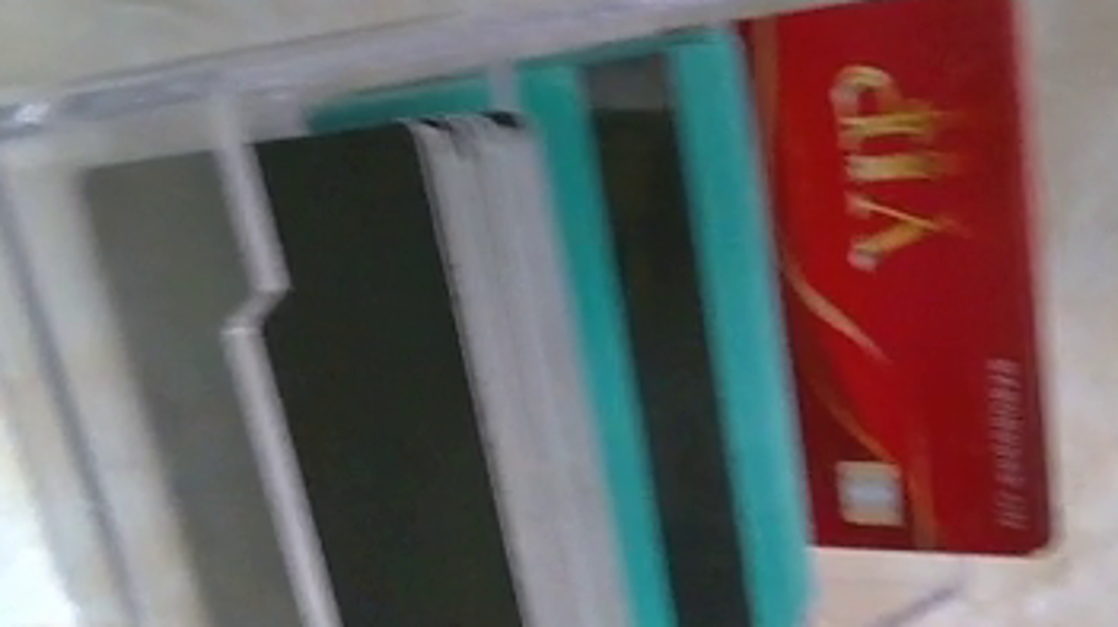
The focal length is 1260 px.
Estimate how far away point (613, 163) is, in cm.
16.5
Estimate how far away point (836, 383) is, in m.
0.195
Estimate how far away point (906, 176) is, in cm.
17.8
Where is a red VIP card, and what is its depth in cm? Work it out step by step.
Pixel: (909, 272)
Opposite edges: (878, 2), (954, 550)
Span in pixels = sqrt((954 - 878)^2 + (550 - 2)^2) = 553 px
Physical span ≈ 8.4 cm
Distance from the camera = focal length * physical span / span in pixels = 1260 * 8.4 / 553 = 19.1 cm
